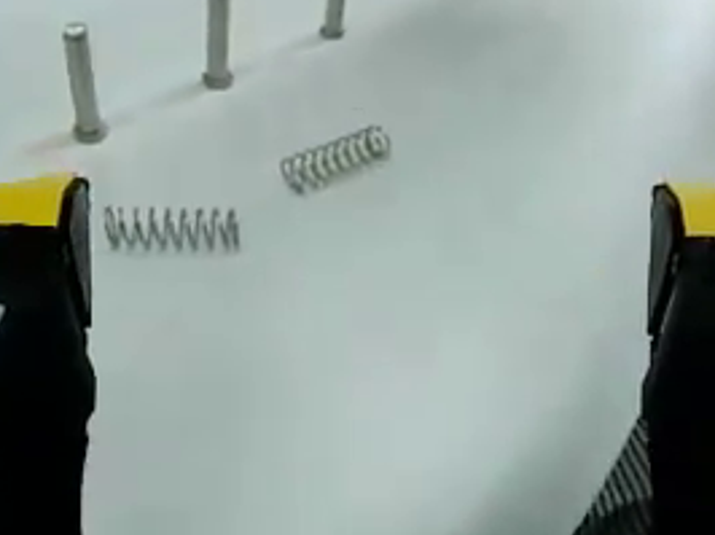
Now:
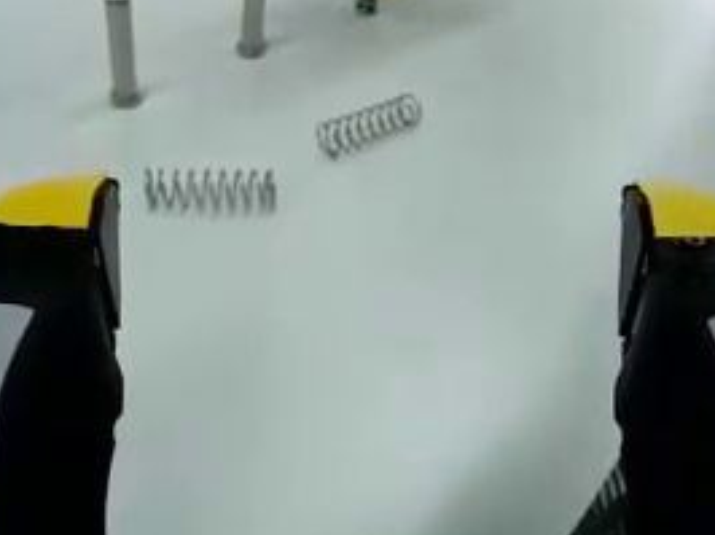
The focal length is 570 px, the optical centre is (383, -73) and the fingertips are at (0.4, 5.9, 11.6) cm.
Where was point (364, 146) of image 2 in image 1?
[331, 180]
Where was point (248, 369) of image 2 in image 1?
[213, 408]
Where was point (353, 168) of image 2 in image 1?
[320, 202]
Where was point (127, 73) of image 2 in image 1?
[89, 108]
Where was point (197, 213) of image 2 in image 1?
[159, 252]
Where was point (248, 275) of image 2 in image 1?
[211, 315]
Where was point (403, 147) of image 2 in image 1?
[372, 180]
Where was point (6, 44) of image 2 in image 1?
out of view
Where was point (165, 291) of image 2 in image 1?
[130, 328]
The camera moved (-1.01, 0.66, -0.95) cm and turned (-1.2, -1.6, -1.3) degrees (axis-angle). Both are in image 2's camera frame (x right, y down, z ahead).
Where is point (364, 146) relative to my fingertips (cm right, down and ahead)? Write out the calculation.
In image 1: (331, 180)
Lens distortion: too large to triangulate
Depth by eye ≈ 24.9 cm
Right of the camera ≈ -0.9 cm
Down from the camera ≈ 10.1 cm
Offset = (right, down, depth) − fingertips = (-0.9, 10.1, 24.9) − (0.4, 5.9, 11.6) = (-1.3, 4.2, 13.3) cm
Would closing now pinch that exact spot? no
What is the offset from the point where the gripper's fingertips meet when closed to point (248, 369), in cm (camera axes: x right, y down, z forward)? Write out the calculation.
In image 1: (213, 408)
Lens distortion: too large to triangulate
Depth by eye ≈ 13.2 cm
Right of the camera ≈ -4.1 cm
Down from the camera ≈ 13.5 cm
Offset = (right, down, depth) − fingertips = (-4.1, 13.5, 13.2) − (0.4, 5.9, 11.6) = (-4.5, 7.6, 1.6) cm
Would closing now pinch that exact spot? no
